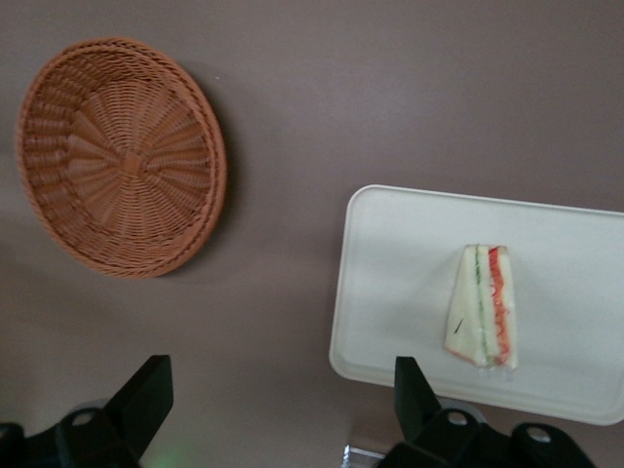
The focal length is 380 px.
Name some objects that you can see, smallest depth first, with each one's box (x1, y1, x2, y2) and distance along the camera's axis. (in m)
- wrapped sandwich: [445, 245, 518, 370], 0.406 m
- white tray: [330, 185, 624, 425], 0.481 m
- brown wicker basket: [17, 38, 226, 278], 0.508 m

